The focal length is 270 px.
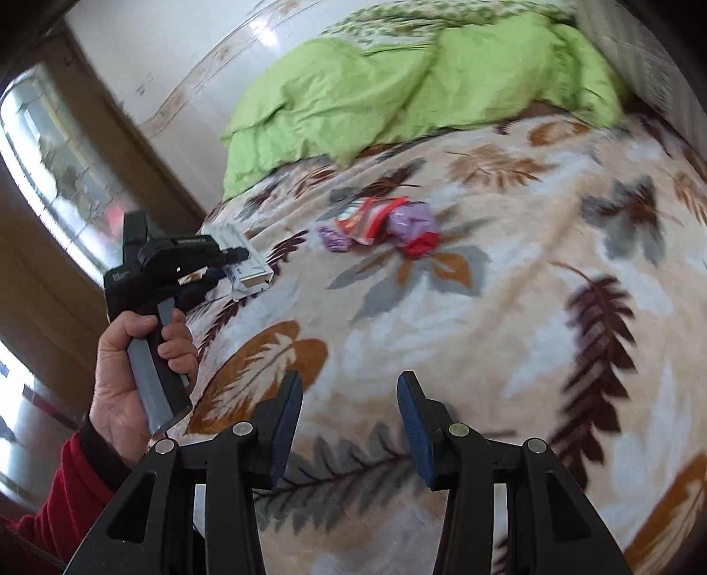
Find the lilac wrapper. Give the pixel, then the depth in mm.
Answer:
(413, 220), 235 mm

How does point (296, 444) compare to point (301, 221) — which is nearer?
point (296, 444)

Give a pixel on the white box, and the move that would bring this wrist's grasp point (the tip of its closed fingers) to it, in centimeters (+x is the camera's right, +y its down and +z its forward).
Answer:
(248, 265), offset (-12.2, -8.5, 18.0)

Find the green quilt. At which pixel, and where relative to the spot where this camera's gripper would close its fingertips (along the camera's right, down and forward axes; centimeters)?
(376, 88), offset (5.3, -46.5, 27.9)

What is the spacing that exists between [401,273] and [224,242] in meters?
0.220

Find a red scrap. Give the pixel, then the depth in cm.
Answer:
(422, 245), 23.9 cm

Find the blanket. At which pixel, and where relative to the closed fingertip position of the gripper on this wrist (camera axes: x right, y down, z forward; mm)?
(486, 354), offset (88, -5, 28)

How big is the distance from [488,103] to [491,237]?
372mm

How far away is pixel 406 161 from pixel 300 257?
0.242 metres

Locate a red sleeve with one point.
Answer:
(66, 500)

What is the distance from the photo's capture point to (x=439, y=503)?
0.369ft

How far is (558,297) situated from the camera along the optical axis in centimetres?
15.4

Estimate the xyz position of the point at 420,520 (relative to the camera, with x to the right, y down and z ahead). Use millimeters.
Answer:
(39, 118, 111)

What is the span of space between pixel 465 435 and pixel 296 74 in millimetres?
682

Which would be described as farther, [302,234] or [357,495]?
[302,234]

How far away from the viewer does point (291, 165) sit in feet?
1.989

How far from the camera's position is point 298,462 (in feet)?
0.537

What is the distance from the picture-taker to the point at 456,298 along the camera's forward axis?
19.9 centimetres

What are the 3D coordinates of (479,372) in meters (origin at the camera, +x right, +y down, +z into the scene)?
(0.082, 0.042, 0.152)

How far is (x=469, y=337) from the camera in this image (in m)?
0.172

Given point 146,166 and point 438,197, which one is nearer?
point 438,197

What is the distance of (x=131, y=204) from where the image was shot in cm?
77.3

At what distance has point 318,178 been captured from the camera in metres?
0.507
